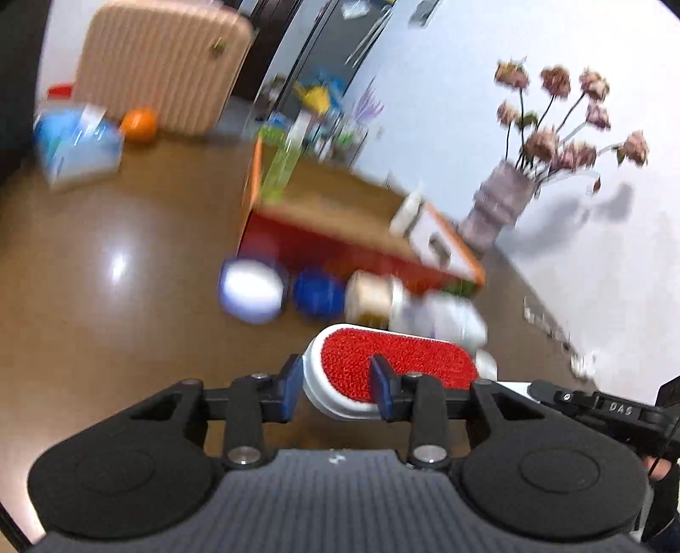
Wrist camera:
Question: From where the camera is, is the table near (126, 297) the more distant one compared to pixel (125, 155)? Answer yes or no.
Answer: no

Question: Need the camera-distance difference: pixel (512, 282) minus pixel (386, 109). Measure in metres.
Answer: -1.131 meters, approximately.

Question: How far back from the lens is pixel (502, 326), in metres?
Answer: Depth: 0.502 meters.

